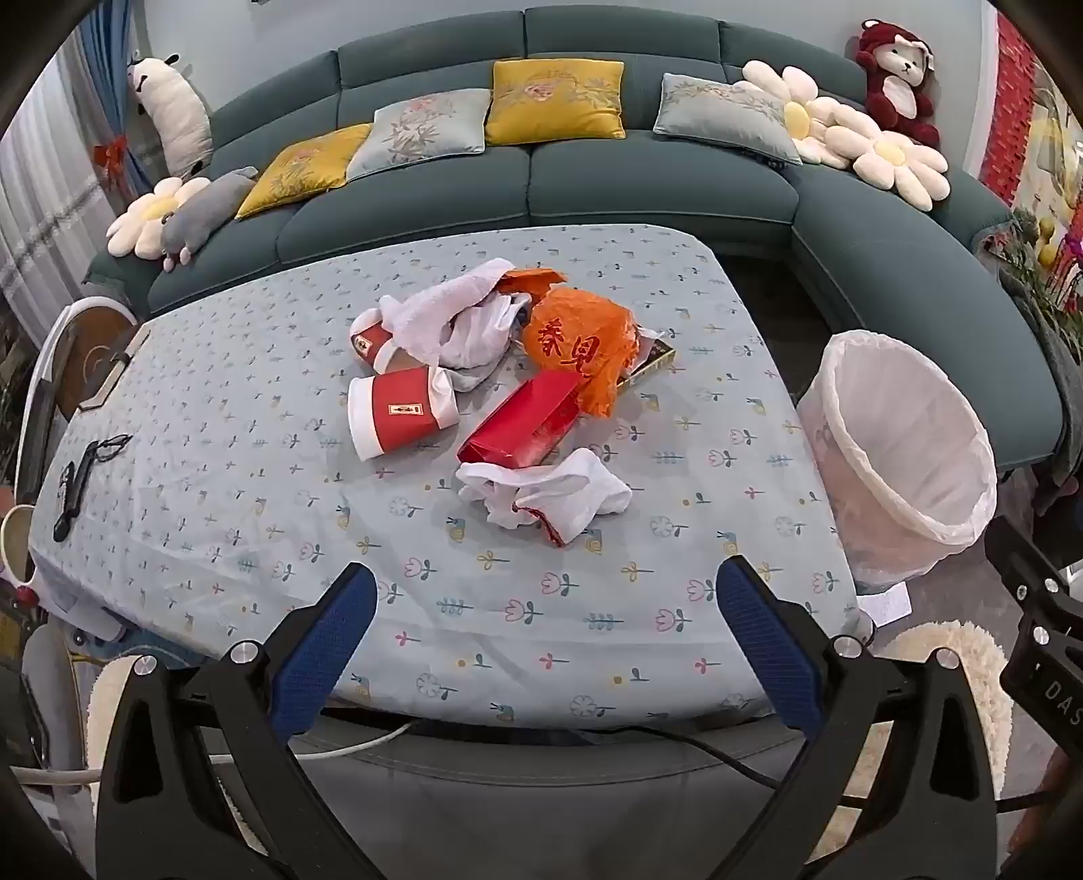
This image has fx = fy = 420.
Prompt: To centre the bin at (900,453), which direction would be productive to pan, right or left?
Response: right

Prompt: To put the bin at (900,453) at the image centre by turning the camera, should the camera turn right or left?
Response: right

